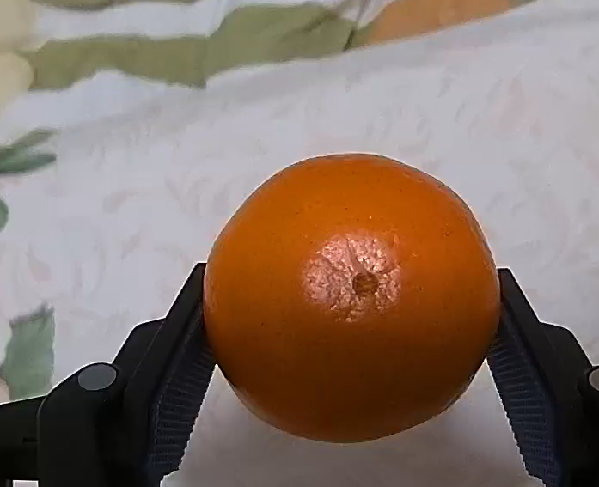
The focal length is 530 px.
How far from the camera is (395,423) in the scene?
0.090 m

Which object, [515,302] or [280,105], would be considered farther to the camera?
[280,105]

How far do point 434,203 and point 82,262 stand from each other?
18.7 cm

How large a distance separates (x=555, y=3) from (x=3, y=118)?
520 mm

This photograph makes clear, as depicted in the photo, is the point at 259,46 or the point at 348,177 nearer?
the point at 348,177

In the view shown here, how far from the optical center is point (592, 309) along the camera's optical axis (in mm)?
226

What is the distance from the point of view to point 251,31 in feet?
1.488

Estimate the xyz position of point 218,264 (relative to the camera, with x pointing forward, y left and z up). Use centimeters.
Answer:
(9.5, 1.4, -0.4)

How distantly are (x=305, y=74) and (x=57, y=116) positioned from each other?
0.996ft

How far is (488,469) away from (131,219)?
0.631ft

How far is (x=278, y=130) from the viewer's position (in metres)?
0.260

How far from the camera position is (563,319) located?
22.4 cm

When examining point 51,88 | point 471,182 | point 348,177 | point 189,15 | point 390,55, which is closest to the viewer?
point 348,177

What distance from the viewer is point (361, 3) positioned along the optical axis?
1.693ft

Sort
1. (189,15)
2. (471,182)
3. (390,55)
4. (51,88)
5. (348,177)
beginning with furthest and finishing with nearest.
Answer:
(189,15) > (51,88) > (390,55) > (471,182) > (348,177)

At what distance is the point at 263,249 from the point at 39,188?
20.1 centimetres

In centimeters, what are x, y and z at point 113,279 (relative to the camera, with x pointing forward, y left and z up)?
(22.9, 8.4, -1.9)

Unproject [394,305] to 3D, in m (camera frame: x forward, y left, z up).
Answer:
(0.083, -0.015, -0.010)

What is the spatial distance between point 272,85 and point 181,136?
5.9 cm

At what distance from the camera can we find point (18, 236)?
23.4 cm

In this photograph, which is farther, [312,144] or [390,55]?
[390,55]

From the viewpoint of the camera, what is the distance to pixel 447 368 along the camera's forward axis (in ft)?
0.282

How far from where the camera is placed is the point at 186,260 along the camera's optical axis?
234mm
